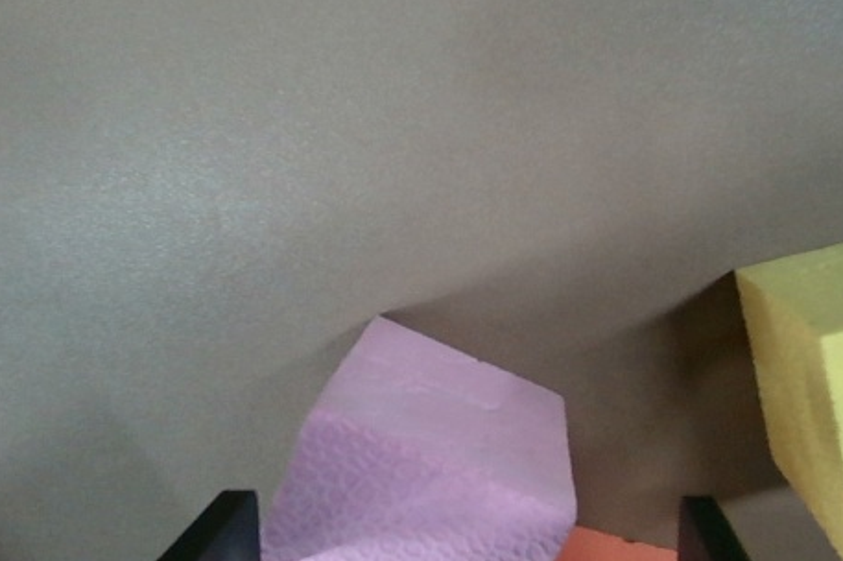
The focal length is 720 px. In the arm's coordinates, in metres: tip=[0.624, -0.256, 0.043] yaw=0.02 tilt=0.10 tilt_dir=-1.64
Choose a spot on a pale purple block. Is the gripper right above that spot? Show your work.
Pale purple block: at (419, 521)
Going straight down, the gripper lands at: (470, 533)
Offset right in the image ≈ -0.009 m
Offset up in the image ≈ 0.013 m
Image right, in the arm's axes = (cos(yaw), sin(yaw)) = (cos(0.02), sin(0.02)) = (1.000, 0.020)
Image up, in the arm's axes = (-sin(yaw), cos(yaw)) = (-0.020, 1.000)
Move = offset right × image right + offset up × image up = -0.009 × (1.000, 0.020) + 0.013 × (-0.020, 1.000) = (-0.009, 0.013) m
Target = tip + move = (0.624, -0.256) + (-0.009, 0.013) = (0.615, -0.243) m
Distance to move = √((-0.009)² + 0.013²) = 0.016 m
Lined up (within 0.02 m)? 0.016 < 0.02, so yes
